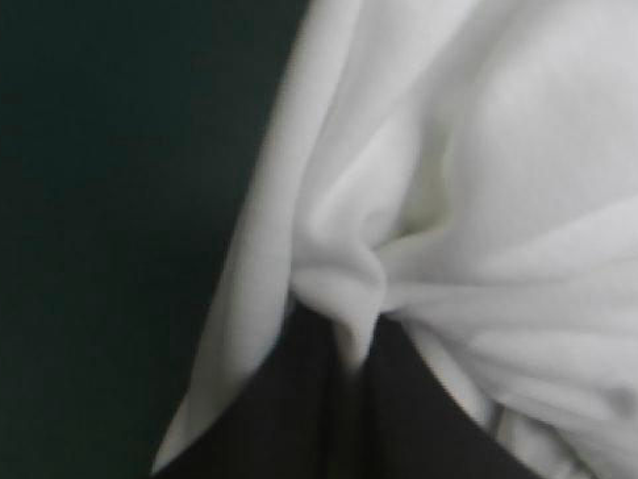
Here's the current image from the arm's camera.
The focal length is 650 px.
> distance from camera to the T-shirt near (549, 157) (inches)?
4.0 inches
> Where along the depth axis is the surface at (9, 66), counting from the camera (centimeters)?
12.5 centimeters
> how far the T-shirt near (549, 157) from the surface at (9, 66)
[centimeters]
10.1 centimeters
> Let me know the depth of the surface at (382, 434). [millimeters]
80 millimeters
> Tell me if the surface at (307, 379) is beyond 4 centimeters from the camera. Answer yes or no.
yes
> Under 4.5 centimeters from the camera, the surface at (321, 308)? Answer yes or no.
no
